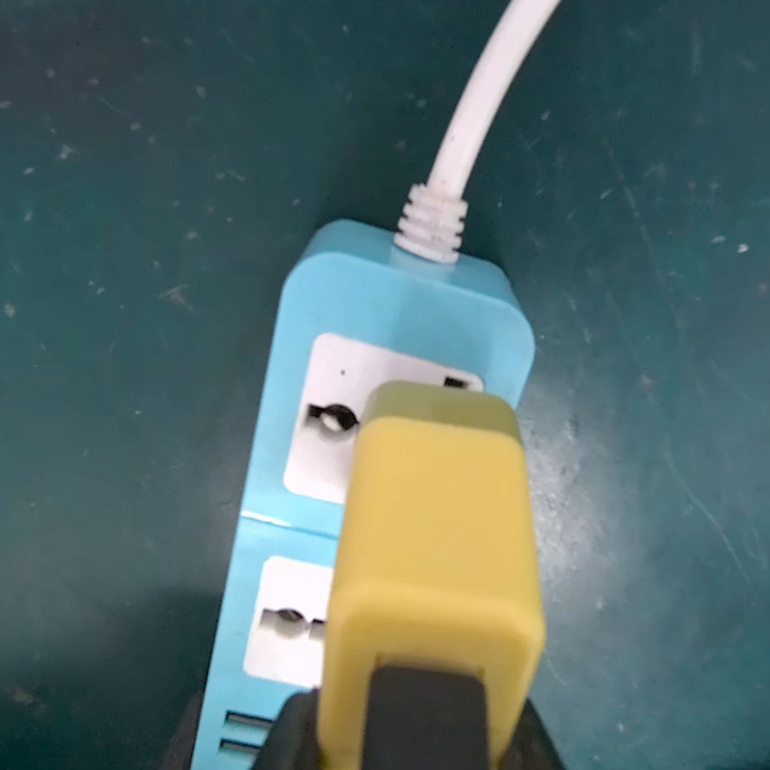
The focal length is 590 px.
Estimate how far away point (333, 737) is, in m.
0.080
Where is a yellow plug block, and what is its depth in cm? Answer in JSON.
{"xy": [437, 563], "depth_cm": 7.6}
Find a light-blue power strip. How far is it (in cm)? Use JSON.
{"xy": [419, 313], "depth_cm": 11.8}
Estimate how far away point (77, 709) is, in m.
0.193
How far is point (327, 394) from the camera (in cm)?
12.3
